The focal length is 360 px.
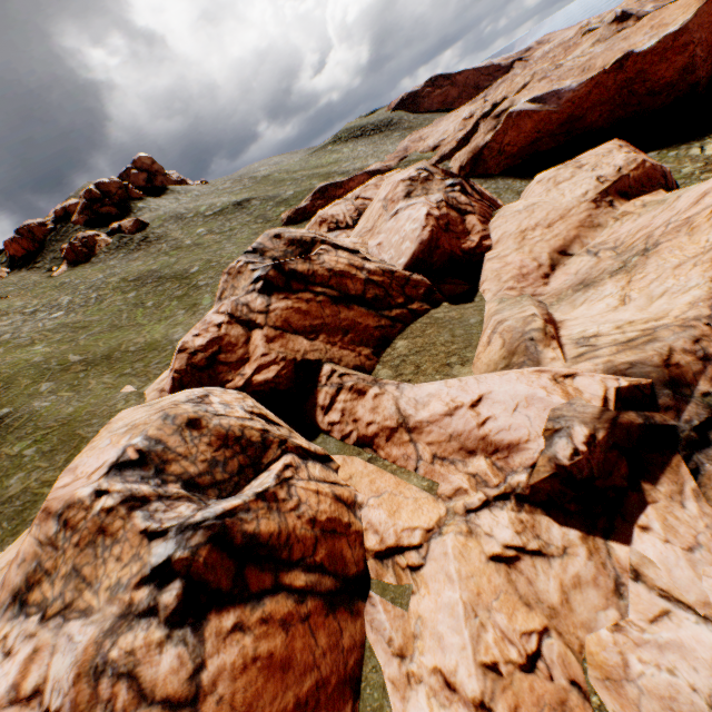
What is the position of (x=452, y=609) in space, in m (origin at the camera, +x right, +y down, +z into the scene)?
(2.73, 7.19, 10.12)

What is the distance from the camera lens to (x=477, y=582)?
10.6 m

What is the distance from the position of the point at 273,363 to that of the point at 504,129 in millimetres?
36384

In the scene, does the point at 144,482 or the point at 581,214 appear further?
the point at 581,214

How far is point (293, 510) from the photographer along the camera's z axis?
11.6 meters

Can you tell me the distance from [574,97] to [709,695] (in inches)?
1806

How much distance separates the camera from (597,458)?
11344 millimetres

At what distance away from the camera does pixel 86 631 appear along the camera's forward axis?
796 centimetres

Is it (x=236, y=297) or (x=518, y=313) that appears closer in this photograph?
(x=518, y=313)

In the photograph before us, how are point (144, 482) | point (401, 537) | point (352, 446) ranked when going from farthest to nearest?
point (352, 446), point (401, 537), point (144, 482)

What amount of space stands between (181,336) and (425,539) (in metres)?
24.4

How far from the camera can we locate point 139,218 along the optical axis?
2069 inches

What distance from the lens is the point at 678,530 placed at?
32.9 ft

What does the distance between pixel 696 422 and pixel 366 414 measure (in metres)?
11.9

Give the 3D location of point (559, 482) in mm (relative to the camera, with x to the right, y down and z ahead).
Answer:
(6666, 4145, 11688)

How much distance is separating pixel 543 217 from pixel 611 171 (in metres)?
5.73

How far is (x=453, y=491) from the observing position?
13.4 metres

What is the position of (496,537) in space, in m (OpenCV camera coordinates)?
(4.52, 5.85, 11.45)

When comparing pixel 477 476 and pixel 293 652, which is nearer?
pixel 293 652

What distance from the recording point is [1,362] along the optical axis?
28.6m

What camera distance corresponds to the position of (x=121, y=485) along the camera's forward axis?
10.4 meters

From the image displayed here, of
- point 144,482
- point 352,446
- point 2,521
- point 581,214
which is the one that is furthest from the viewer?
point 581,214

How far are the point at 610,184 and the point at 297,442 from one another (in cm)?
2648
